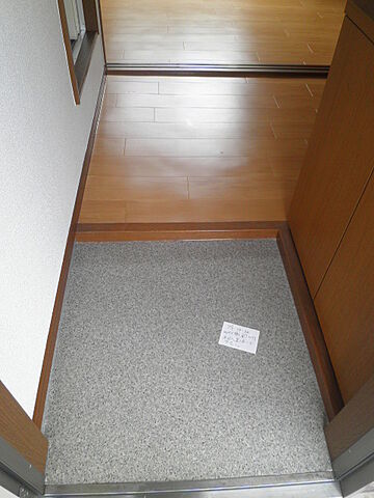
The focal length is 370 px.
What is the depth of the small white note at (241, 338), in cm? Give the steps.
Edge pixels: (220, 333), (258, 342)
Physical size: about 12.9 cm
Apparent size = sqrt((258 - 220)^2 + (342 - 333)^2) = 39 px
Depth = focal length * physical size / apparent size = 370 * 12.9 / 39 = 122.4 cm
